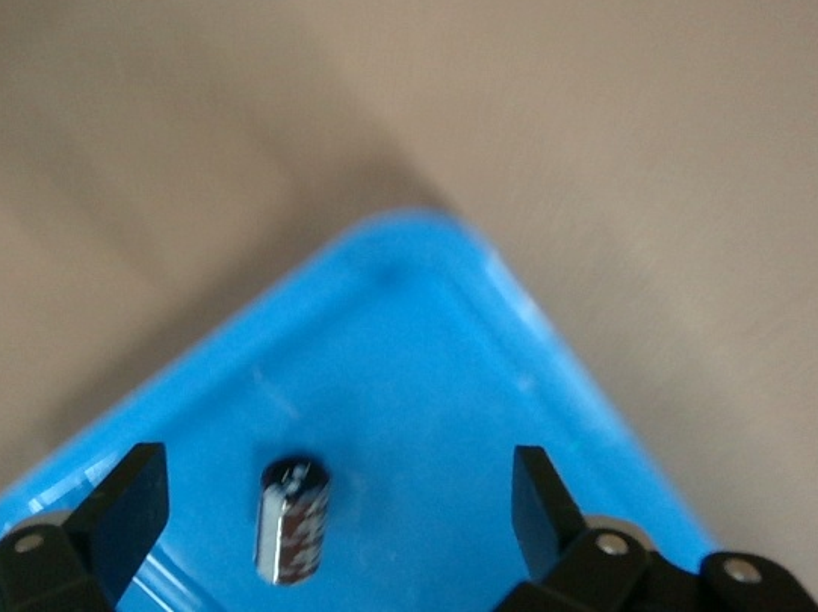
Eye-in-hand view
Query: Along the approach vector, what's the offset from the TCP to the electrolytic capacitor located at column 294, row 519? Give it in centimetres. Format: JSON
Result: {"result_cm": 9}
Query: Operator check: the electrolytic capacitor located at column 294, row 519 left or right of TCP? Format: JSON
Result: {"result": "left"}
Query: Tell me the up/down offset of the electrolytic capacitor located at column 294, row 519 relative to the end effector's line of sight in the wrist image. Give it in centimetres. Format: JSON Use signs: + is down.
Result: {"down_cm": 6}
